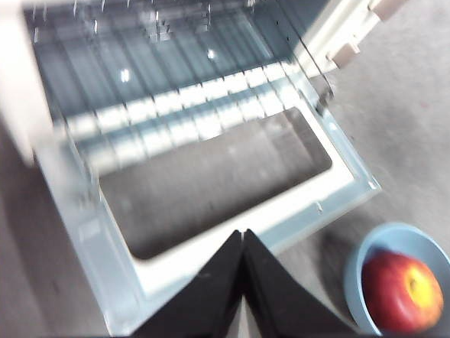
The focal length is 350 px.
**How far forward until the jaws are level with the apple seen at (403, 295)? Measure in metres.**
0.143 metres

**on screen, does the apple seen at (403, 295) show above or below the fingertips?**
Below

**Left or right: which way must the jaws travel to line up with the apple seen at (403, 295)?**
Right

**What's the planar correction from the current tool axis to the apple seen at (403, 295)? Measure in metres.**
0.142 metres to the right, then 0.156 metres down

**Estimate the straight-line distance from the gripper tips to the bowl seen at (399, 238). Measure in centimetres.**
29.3 centimetres

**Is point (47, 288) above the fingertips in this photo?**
No

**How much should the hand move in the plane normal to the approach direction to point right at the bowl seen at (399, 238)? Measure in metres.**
0.161 metres to the right, then 0.136 metres down

